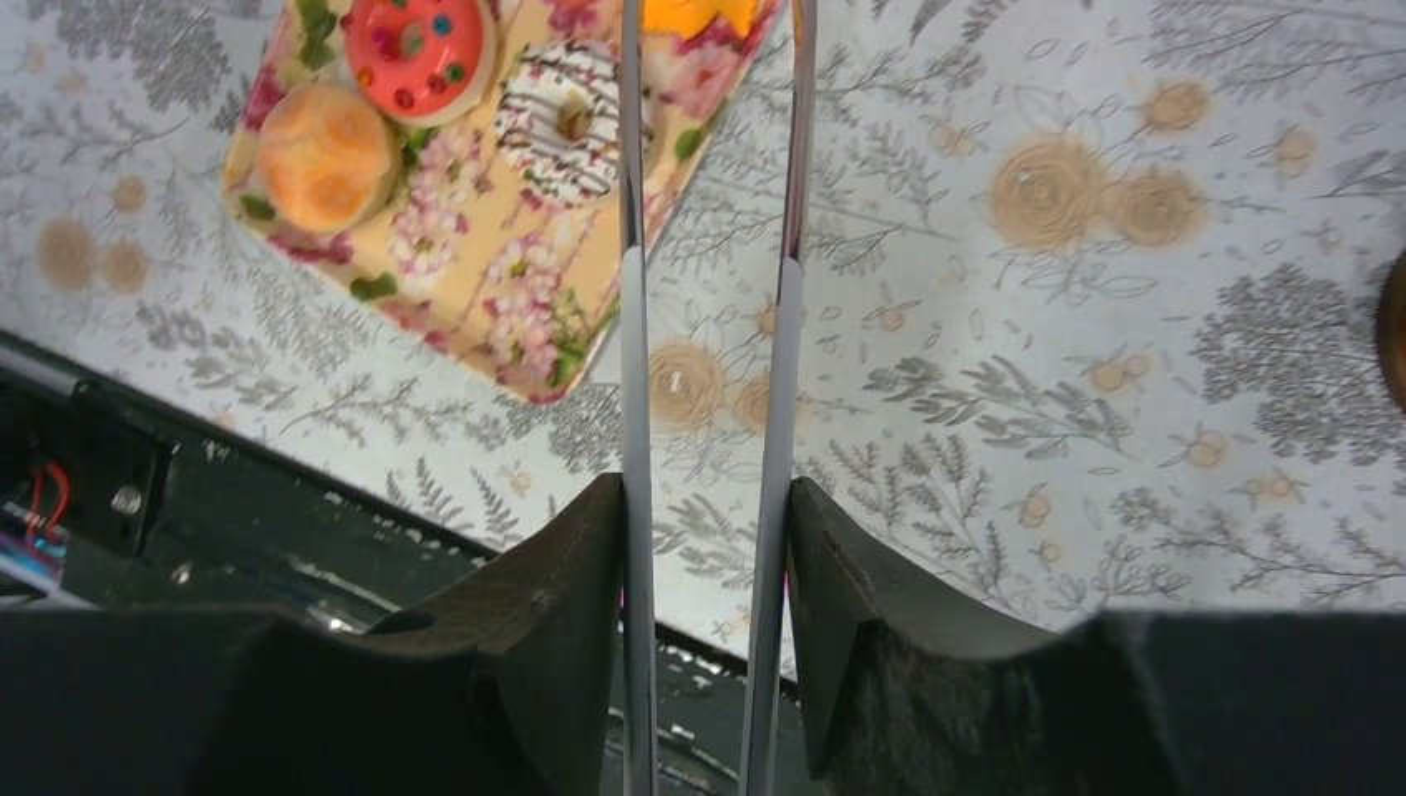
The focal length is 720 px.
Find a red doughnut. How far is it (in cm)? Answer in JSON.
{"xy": [421, 82], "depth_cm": 30.1}
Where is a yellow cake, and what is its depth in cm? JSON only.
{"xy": [329, 153], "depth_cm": 30.9}
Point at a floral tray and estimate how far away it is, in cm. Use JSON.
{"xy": [499, 289], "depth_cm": 33.6}
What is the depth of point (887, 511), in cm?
31.2
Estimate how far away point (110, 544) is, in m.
0.394
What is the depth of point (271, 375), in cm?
37.2
